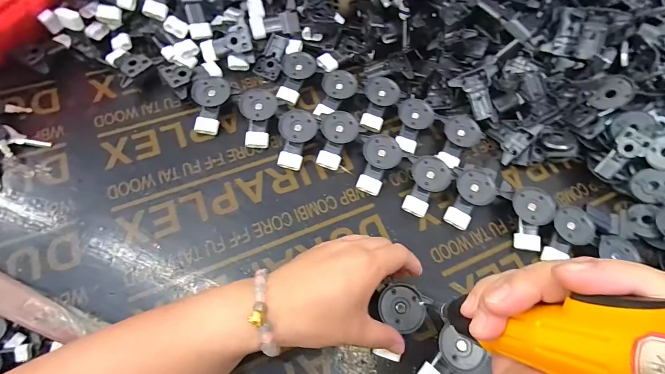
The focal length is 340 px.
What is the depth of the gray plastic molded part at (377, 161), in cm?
38.9
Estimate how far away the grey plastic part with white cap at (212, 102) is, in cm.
40.4
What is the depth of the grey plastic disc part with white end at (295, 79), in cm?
43.1
